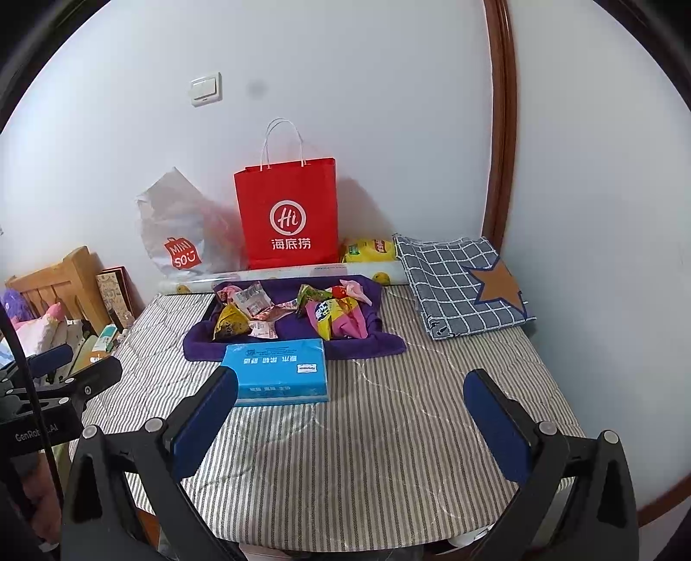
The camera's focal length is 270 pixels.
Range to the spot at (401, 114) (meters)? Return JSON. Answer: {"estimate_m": 0.562}
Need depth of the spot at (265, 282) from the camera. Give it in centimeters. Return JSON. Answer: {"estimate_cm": 58.1}
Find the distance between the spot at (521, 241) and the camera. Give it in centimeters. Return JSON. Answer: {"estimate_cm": 61.2}
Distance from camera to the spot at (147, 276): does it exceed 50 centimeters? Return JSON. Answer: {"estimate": true}
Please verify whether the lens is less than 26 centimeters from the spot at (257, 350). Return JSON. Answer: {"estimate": false}
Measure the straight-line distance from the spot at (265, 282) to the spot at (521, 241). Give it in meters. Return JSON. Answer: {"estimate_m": 0.671}
